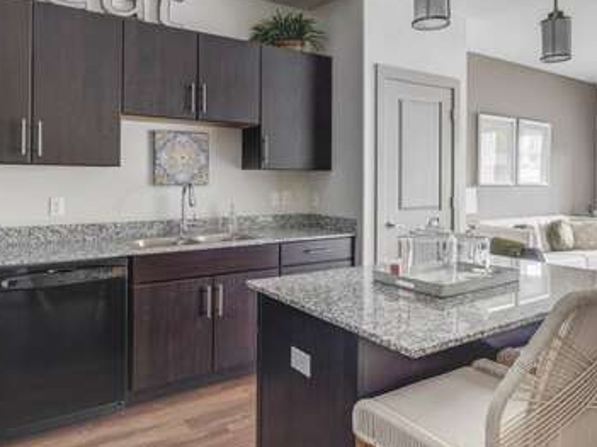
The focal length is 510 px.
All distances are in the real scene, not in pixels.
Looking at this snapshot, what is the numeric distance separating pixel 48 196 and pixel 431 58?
2.88 m

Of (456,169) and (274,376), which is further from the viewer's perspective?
(456,169)

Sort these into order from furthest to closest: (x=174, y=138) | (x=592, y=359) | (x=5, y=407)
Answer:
1. (x=174, y=138)
2. (x=5, y=407)
3. (x=592, y=359)

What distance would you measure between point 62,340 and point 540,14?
4.12 metres

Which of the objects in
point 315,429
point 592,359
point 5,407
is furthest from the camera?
point 5,407

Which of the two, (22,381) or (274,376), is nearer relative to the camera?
(274,376)

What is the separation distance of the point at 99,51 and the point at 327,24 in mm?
1732

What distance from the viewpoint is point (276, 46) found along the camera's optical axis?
3677 millimetres

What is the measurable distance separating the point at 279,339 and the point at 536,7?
3490 mm

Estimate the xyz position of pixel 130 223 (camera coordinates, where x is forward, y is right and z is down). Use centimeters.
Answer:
(346, -109, -1)

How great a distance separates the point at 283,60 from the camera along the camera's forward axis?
3590 millimetres

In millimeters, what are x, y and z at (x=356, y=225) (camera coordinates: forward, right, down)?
(3661, 430, 3)

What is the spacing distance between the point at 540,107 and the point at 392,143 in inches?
128

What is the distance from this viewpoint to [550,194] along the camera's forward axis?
6088mm

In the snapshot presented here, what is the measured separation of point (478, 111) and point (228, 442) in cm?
415

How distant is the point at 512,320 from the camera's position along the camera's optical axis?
139cm

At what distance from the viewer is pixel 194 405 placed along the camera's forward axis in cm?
304

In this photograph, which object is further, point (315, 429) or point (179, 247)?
point (179, 247)

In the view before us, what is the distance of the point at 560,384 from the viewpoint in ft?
3.56

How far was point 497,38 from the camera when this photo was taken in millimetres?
4640

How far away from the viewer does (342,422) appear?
1.53 metres

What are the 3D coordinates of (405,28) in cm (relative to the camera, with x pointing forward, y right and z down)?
(371, 82, -150)

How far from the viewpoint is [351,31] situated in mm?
3615
